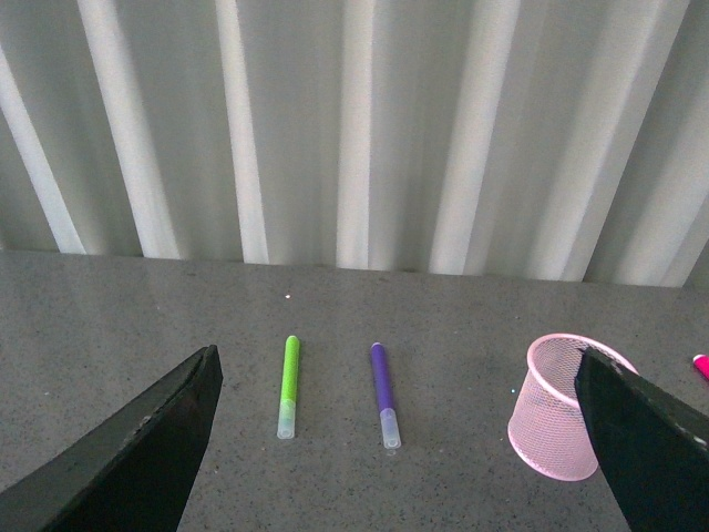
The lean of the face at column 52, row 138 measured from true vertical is 3°.
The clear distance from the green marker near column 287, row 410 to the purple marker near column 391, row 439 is 81 mm.
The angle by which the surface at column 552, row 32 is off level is 83°.
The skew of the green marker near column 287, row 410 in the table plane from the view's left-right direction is 87°.
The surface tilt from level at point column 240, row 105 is 85°.
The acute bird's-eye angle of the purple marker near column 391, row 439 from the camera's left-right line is 86°.
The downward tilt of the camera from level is 30°.
